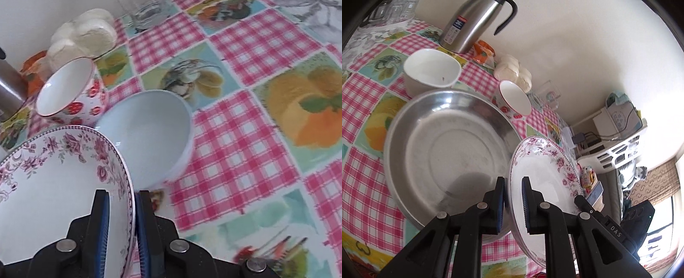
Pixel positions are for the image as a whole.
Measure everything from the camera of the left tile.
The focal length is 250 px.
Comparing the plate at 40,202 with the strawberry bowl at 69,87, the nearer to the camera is the plate.
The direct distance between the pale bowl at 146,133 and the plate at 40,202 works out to 0.134 m.
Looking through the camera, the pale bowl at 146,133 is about 0.271 m away.
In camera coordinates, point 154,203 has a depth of 0.250 m.
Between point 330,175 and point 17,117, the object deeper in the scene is point 17,117.
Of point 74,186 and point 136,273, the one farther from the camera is point 136,273.
